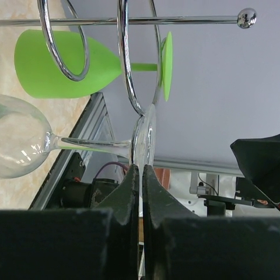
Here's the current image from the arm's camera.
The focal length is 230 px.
Operator: The point at (x=71, y=94) from the point at (x=219, y=48), distance (inches)?
Robot: 15.1 inches or so.
Operator: farther from camera: the point at (x=14, y=54) or the point at (x=109, y=256)?
Robot: The point at (x=14, y=54), it's more distant.
Operator: Please determine whether the point at (x=38, y=215) is closer to the camera than the point at (x=38, y=51).
Robot: yes
Operator: At what distance from the camera does the point at (x=22, y=74) appear (inches)?
Robot: 10.0 inches from the camera.
Operator: How far back from the lens is the point at (x=219, y=48) (inches)?
Robot: Around 20.2 inches.
Operator: What's the straight distance from the point at (x=14, y=54) over to the point at (x=109, y=256) (inches)?
Robot: I get 10.8 inches.
Operator: Could you estimate how far the point at (x=71, y=94) is from the camera (inches)?
Robot: Roughly 10.9 inches.
